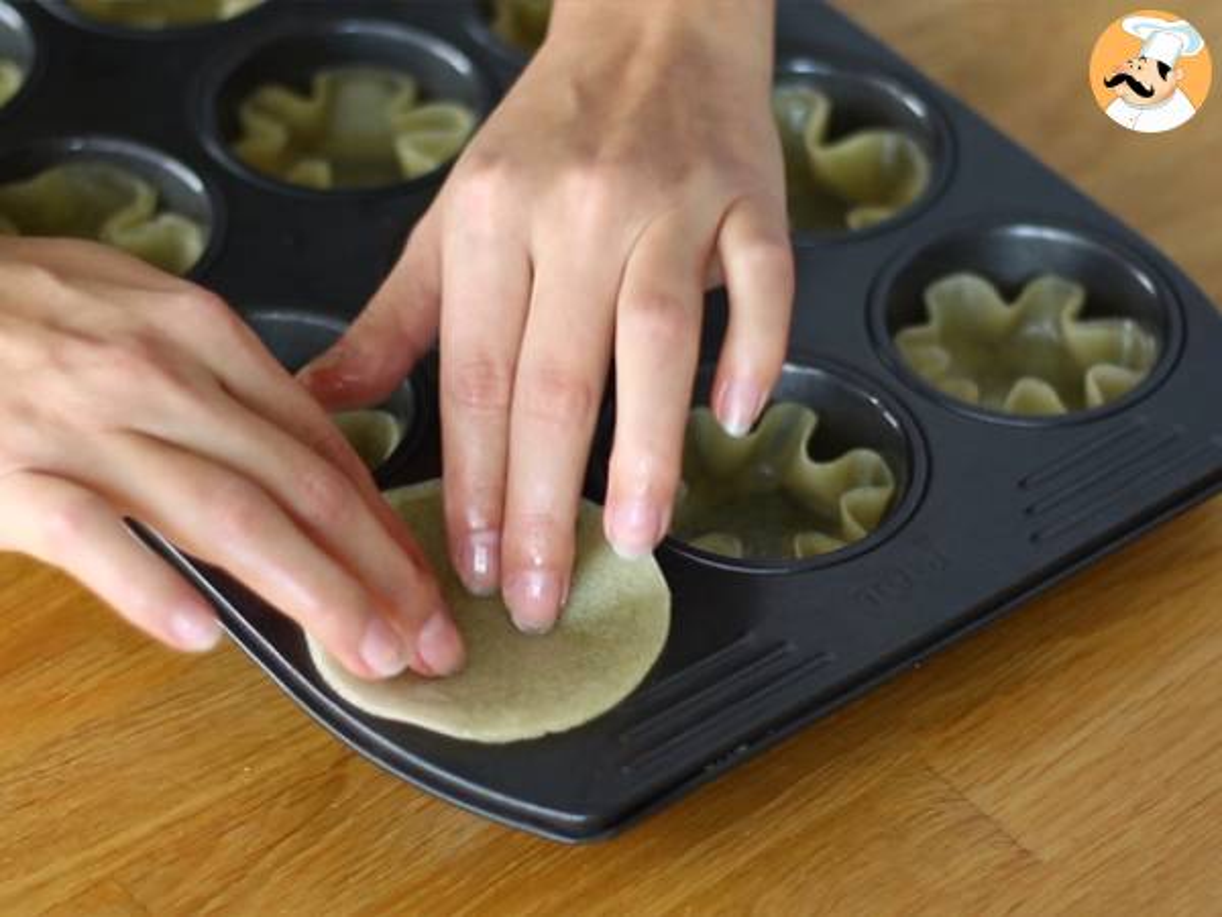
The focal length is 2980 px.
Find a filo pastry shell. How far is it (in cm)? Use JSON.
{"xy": [1025, 347], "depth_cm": 79.3}
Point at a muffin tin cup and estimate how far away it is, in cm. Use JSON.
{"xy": [829, 441], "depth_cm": 75.0}
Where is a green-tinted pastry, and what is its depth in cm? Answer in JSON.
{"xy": [522, 661], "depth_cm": 66.7}
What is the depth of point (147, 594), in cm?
60.4
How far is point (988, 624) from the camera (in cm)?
68.3
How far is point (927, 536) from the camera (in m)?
0.69
